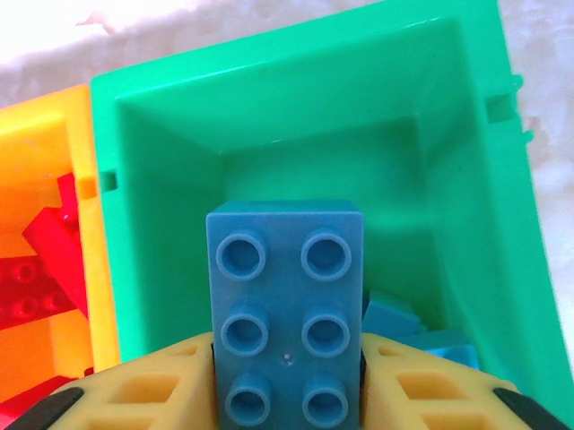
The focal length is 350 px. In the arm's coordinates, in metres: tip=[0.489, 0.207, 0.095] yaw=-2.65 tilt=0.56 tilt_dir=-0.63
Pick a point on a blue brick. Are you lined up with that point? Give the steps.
Blue brick: at (285, 305)
Where the gripper would land: (289, 351)
Offset right in the image ~ 0.004 m
Offset up in the image ~ 0.017 m
Image right, in the arm's axes = (cos(yaw), sin(yaw)) = (cos(-2.65), sin(-2.65)) = (-0.882, -0.472)
Image up, in the arm's axes = (-sin(yaw), cos(yaw)) = (0.472, -0.882)
Move = offset right * image right + offset up * image up = 0.004 * (-0.882, -0.472) + 0.017 * (0.472, -0.882) = (0.004, -0.017) m
Goal = tip + move = (0.489, 0.207) + (0.004, -0.017) = (0.493, 0.190) m
Distance to move = sqrt(0.004**2 + (-0.017)**2) = 0.017 m
Lined up (within 0.02 m)? 0.017 < 0.02, so yes
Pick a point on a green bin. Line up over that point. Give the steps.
Green bin: at (269, 97)
Where the gripper would land: (289, 351)
Offset right in the image ~ -0.013 m
Offset up in the image ~ 0.078 m
Image right, in the arm's axes = (cos(yaw), sin(yaw)) = (cos(-2.65), sin(-2.65)) = (-0.882, -0.472)
Image up, in the arm's axes = (-sin(yaw), cos(yaw)) = (0.472, -0.882)
Move = offset right * image right + offset up * image up = -0.013 * (-0.882, -0.472) + 0.078 * (0.472, -0.882) = (0.048, -0.063) m
Goal = tip + move = (0.489, 0.207) + (0.048, -0.063) = (0.537, 0.144) m
Distance to move = sqrt(0.048**2 + (-0.063)**2) = 0.079 m
Lined up before moving (within 0.02 m)? 0.079 >= 0.02, so no
